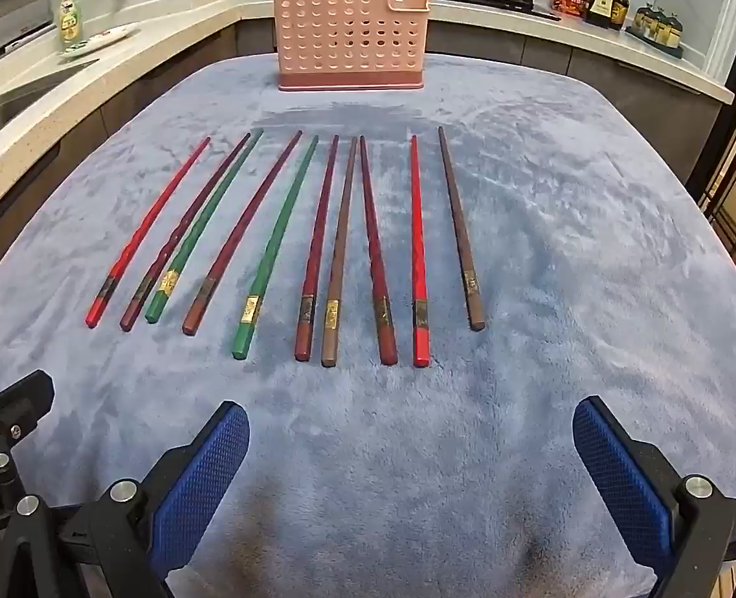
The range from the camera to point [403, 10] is 371 mm.
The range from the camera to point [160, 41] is 500 mm.
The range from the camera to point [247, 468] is 164 mm.
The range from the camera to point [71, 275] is 247 mm.
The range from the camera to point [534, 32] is 699 mm.
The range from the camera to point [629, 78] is 730 mm.
